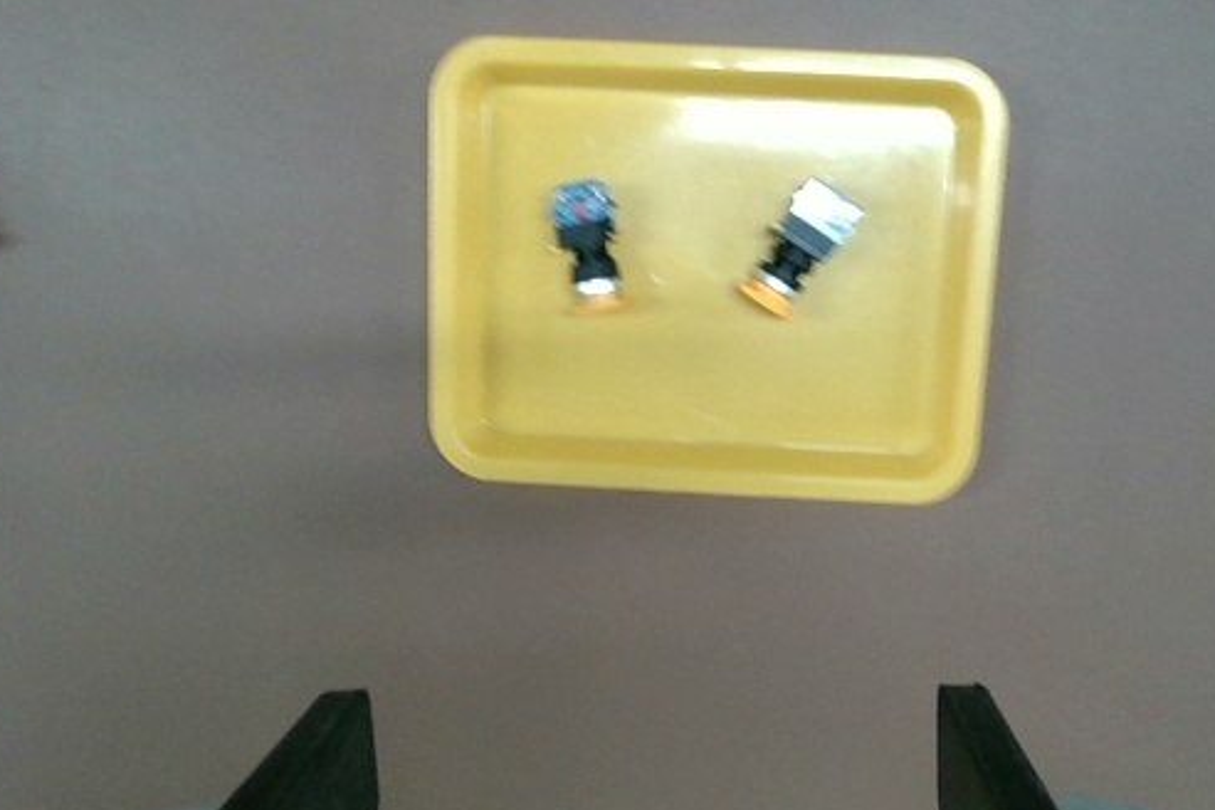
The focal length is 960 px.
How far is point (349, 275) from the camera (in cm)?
60.1
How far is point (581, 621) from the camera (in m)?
0.633
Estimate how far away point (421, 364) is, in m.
0.609
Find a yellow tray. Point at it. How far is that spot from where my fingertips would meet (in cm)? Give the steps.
Where the fingertips would meet: at (656, 705), depth ≈ 16.4 cm
Yellow tray: at (690, 391), depth ≈ 60.8 cm
Forward = object depth − fingertip depth = 60.8 − 16.4 = 44.4 cm
Right of the fingertips ≈ -0.8 cm
Down from the fingertips ≈ -3.8 cm
Straight-line distance = √(forward² + right² + down²) = √(44.4² + (-0.8)² + (-3.8)²) = 44.6 cm
